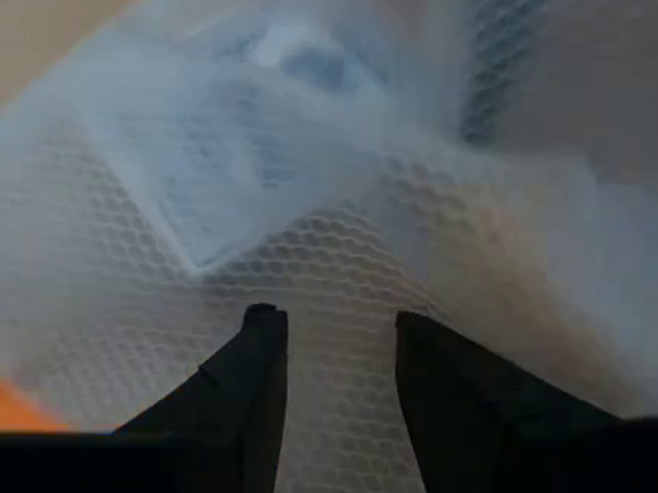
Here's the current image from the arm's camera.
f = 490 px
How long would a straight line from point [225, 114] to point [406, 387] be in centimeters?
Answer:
about 8.9 centimetres
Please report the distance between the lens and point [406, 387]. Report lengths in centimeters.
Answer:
about 9.2 centimetres
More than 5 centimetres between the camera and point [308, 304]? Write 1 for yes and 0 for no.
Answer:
1
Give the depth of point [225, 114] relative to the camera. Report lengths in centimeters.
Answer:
about 13.5 centimetres
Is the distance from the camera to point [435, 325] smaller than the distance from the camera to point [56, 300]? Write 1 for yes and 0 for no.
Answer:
1
